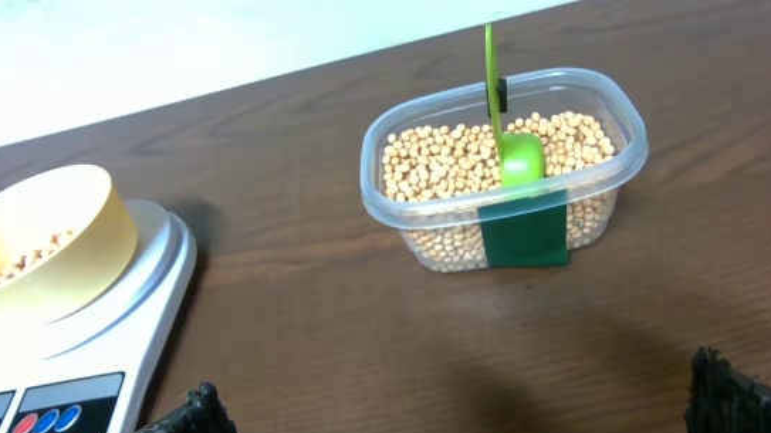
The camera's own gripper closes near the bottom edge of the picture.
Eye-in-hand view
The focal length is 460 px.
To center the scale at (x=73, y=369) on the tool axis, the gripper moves 23 cm left and 11 cm down.
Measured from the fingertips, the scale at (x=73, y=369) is 29 cm away.
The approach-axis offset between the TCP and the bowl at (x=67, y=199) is 25 cm.
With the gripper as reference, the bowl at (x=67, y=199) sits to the left.
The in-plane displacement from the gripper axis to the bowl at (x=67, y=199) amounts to 28 cm left and 3 cm down.
